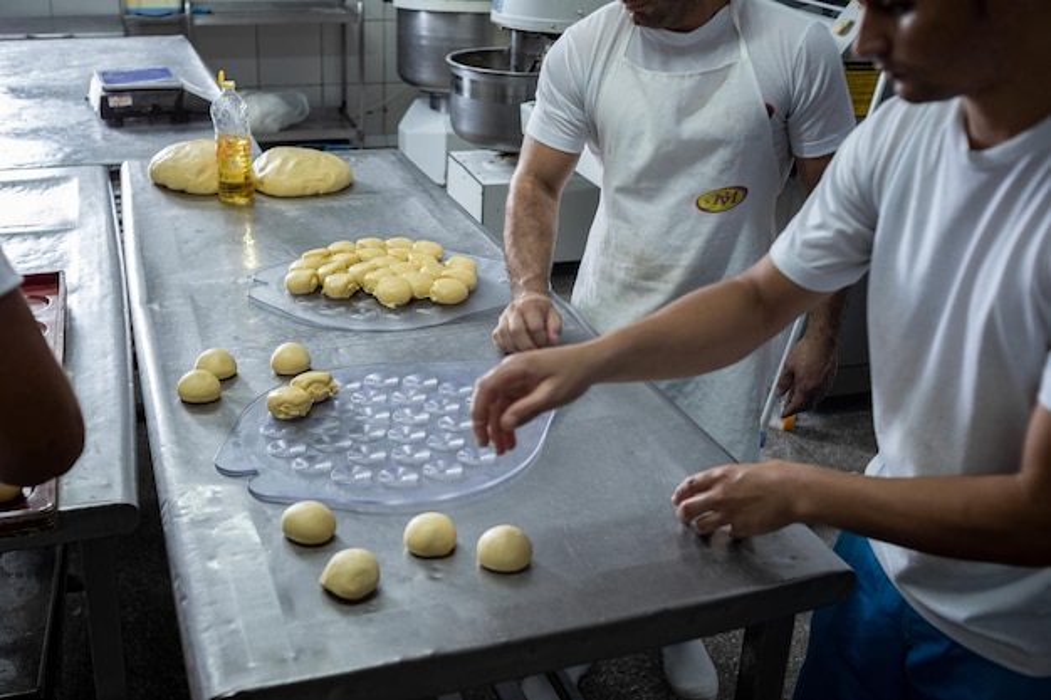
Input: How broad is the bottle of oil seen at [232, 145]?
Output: About 0.07 m.
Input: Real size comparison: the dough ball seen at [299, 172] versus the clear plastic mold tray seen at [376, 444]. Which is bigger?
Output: In real life, the clear plastic mold tray.
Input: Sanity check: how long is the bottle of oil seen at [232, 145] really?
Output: About 0.25 m, I think.
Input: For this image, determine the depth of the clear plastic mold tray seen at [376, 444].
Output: Looks like 2.27 m.
